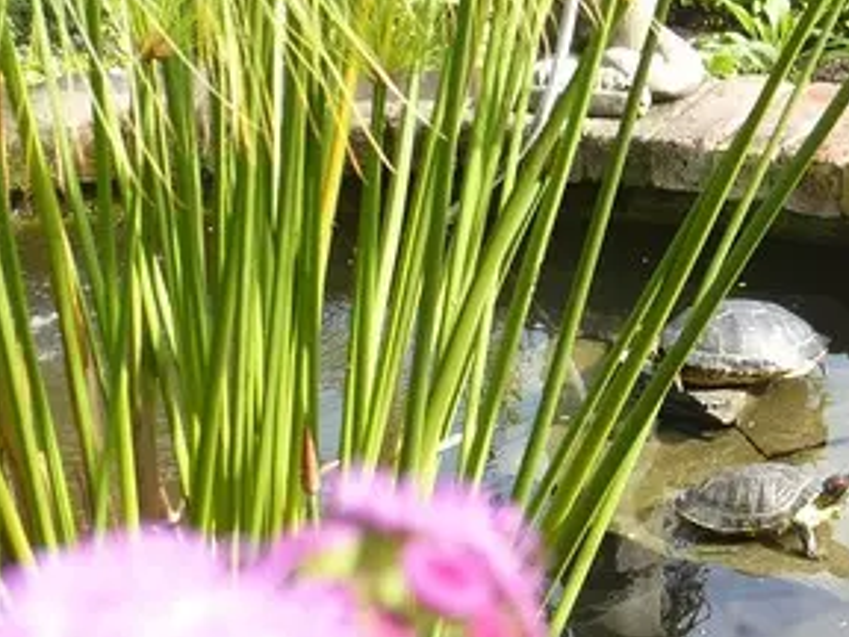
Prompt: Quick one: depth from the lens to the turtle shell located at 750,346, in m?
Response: ~3.15 m

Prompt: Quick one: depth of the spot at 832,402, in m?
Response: ~3.24 m

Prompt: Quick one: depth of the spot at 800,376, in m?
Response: ~3.26 m

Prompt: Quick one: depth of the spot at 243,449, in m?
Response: ~2.10 m

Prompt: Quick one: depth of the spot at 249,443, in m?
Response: ~2.12 m

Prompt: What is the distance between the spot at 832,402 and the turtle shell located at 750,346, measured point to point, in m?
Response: ~0.14 m

